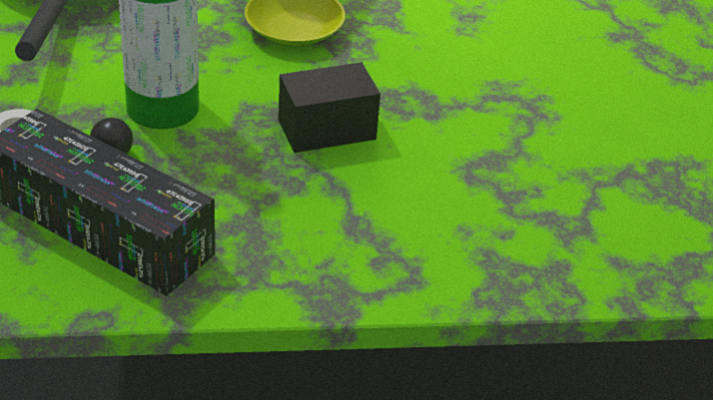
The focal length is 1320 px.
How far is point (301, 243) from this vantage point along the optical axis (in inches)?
48.28

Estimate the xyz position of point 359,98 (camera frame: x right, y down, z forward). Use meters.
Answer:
(0.003, -0.101, 1.311)

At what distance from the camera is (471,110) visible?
140.2cm

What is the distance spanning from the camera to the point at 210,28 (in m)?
1.491

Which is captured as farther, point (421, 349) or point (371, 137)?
point (421, 349)

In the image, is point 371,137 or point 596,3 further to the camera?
point 596,3

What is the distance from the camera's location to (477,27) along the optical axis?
152.5 centimetres

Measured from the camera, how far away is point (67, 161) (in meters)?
1.190

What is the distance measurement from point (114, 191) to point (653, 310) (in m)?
0.492

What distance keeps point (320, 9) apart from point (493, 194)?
1.158 ft

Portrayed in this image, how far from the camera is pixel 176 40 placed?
4.205 ft

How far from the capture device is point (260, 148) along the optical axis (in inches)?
52.41

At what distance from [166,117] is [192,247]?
0.714 ft

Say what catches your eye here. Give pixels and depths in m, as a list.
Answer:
- bowl [295,15]: 1.514 m
- ball [113,134]: 1.273 m
- box [102,200]: 1.152 m
- block [329,107]: 1.305 m

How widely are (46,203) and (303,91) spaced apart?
0.280 meters

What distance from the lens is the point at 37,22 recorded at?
4.469ft

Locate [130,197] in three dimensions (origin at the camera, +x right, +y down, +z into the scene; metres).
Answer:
(-0.199, -0.003, 1.158)
